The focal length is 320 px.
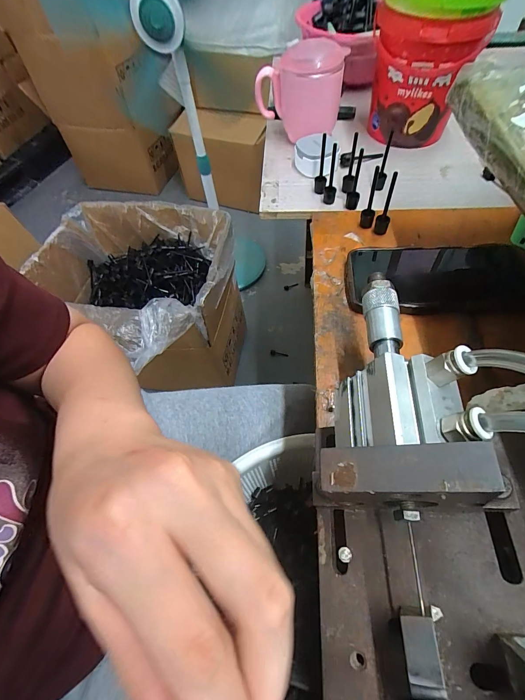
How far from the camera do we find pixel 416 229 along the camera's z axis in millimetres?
352

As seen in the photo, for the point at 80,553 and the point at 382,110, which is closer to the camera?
the point at 80,553

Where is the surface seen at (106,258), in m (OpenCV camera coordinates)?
(-0.465, -0.270, 0.995)

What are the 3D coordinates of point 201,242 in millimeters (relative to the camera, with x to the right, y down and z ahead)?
(-163, -291, 895)

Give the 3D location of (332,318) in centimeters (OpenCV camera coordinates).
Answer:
(6.7, -2.9, 29.8)

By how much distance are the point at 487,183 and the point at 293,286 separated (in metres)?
0.88

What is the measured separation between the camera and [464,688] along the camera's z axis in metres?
0.13

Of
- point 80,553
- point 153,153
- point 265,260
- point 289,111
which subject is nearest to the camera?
point 80,553

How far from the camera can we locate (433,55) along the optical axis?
35.9cm

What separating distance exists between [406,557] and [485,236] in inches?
13.22

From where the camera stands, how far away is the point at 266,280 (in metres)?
1.29

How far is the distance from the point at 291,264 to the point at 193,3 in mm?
980

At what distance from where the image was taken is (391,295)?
0.696 ft

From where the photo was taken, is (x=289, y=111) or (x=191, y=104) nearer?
(x=289, y=111)

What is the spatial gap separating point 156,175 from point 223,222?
1.15 metres

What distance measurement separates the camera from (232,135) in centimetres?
128.8

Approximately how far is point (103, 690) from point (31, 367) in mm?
292

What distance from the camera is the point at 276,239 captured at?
132.2 centimetres

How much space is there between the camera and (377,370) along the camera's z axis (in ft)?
0.55

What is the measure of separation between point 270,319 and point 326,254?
86.2 cm

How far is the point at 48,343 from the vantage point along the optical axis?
10.00 inches

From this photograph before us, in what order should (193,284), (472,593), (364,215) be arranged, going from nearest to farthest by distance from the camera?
(472,593) → (364,215) → (193,284)

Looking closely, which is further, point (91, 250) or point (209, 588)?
point (91, 250)
